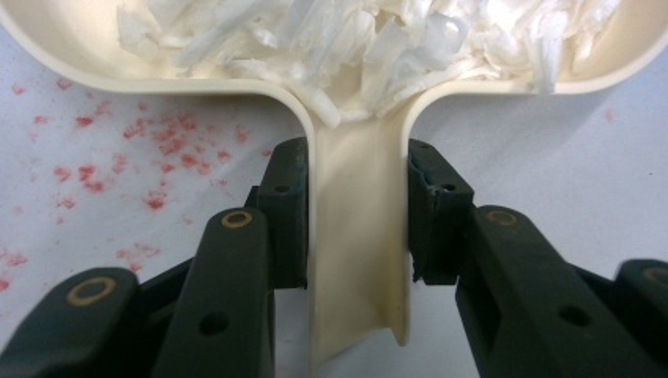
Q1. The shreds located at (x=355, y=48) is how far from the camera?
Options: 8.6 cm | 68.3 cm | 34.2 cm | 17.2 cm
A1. 8.6 cm

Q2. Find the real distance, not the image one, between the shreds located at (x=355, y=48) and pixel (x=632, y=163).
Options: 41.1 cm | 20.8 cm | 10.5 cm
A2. 10.5 cm

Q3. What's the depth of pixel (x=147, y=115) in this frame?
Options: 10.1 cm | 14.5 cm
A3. 10.1 cm

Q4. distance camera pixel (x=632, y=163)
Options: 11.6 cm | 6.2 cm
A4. 11.6 cm

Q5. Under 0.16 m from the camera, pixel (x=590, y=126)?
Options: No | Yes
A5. Yes

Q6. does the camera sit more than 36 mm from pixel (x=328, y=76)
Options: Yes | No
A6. Yes

